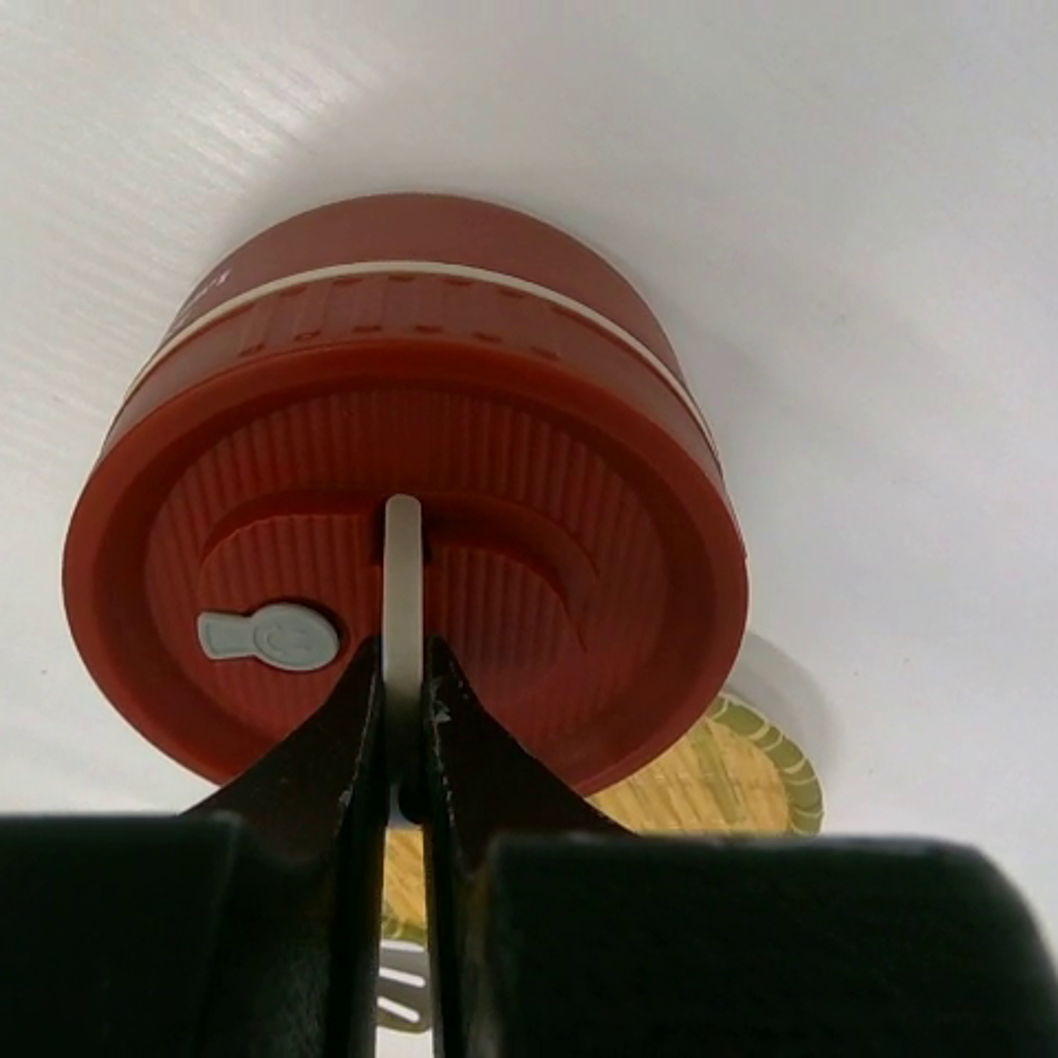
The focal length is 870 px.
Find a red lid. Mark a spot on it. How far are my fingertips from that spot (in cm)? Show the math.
Where the fingertips would meet: pixel (401, 653), depth ≈ 14.9 cm
Red lid: pixel (430, 347), depth ≈ 11.4 cm
Ahead = object depth − fingertip depth = 11.4 − 14.9 = -3.5 cm
Right of the fingertips ≈ 0.5 cm
Down from the fingertips ≈ -4.5 cm
Straight-line distance = √(ahead² + right² + down²) = √((-3.5)² + 0.5² + (-4.5)²) = 5.7 cm
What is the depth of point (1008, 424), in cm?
18.5
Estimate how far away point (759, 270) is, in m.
0.165
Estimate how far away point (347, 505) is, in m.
0.134
